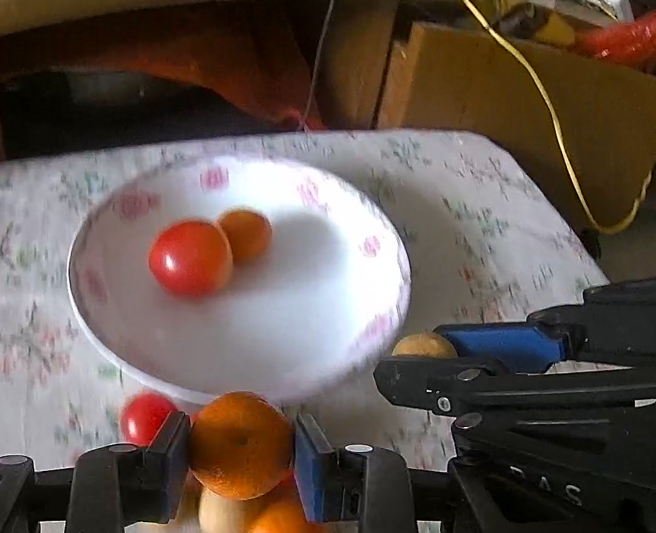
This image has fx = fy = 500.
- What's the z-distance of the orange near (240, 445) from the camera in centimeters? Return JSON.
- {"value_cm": 13.2}
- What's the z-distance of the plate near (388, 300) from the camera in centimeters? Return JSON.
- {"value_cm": 26.4}
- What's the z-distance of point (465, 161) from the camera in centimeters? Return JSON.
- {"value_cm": 41.6}
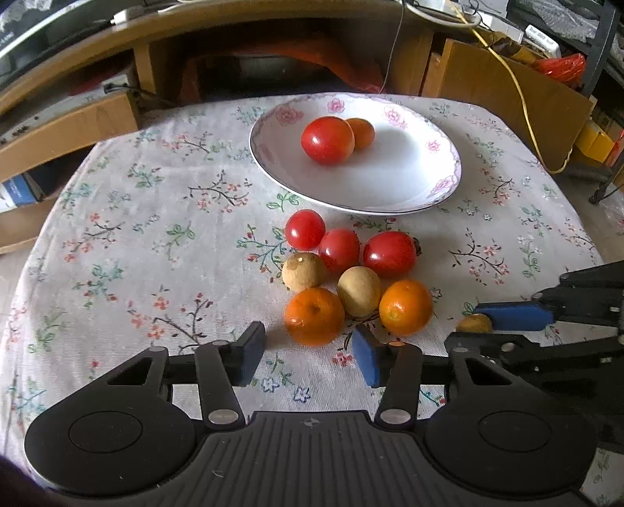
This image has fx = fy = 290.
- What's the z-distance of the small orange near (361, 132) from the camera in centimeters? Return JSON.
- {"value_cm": 24.2}
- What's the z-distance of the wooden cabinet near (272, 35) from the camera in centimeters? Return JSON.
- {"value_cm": 34.7}
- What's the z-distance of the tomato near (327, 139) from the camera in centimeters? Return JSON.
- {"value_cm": 21.7}
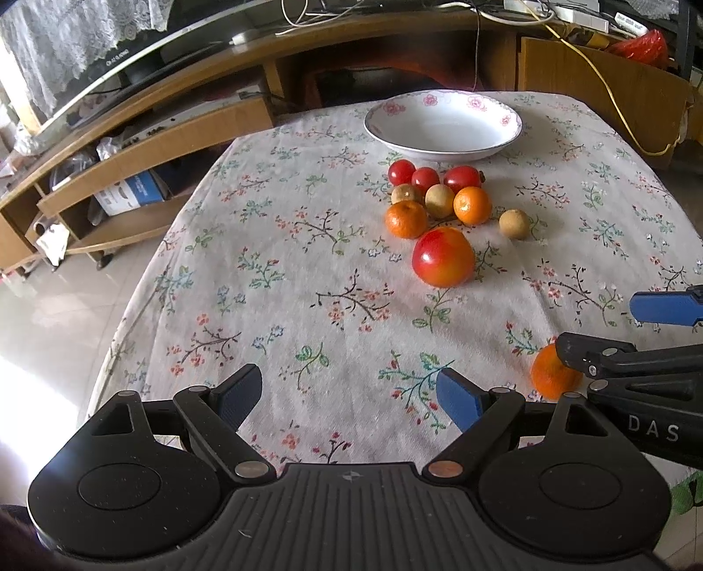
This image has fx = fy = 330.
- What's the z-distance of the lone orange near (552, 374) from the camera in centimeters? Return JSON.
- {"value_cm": 15.6}
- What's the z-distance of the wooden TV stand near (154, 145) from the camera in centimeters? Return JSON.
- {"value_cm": 46.4}
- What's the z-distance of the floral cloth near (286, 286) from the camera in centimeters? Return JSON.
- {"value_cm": 25.1}
